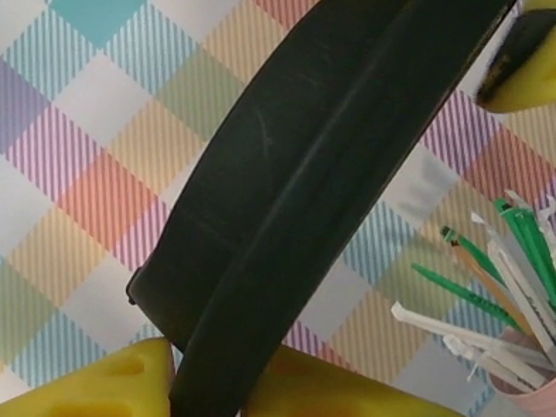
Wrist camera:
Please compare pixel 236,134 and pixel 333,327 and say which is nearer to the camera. Pixel 236,134.
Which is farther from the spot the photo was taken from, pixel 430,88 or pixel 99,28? Pixel 99,28.
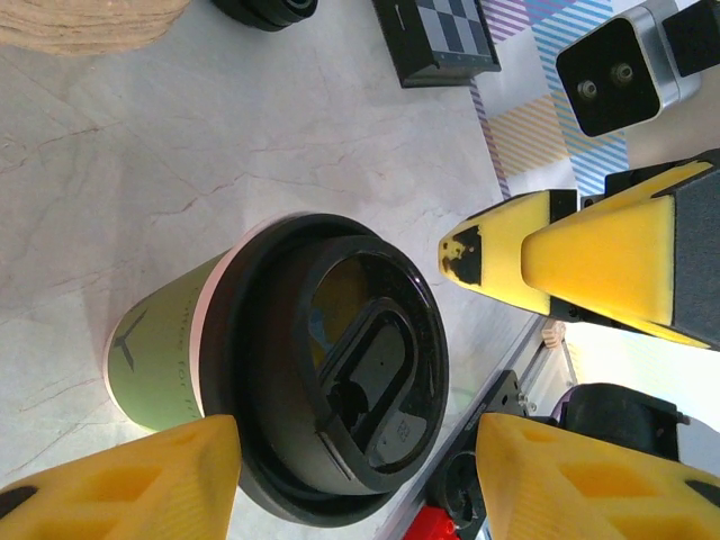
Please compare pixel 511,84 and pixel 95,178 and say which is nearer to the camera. Pixel 95,178.
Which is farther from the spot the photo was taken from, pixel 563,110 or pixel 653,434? Pixel 563,110.
